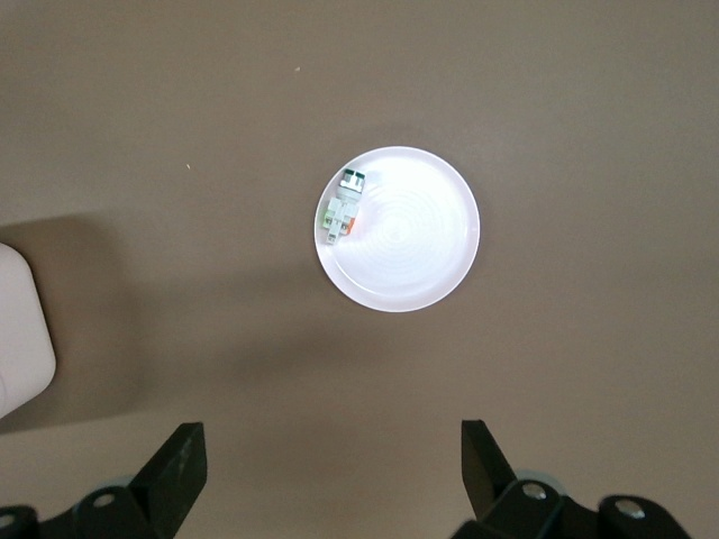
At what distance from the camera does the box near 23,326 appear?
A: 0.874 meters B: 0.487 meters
B: 0.487 meters
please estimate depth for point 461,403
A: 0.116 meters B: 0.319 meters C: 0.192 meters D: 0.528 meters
D: 0.528 meters
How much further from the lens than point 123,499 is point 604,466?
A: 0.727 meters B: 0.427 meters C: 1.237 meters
B: 0.427 meters
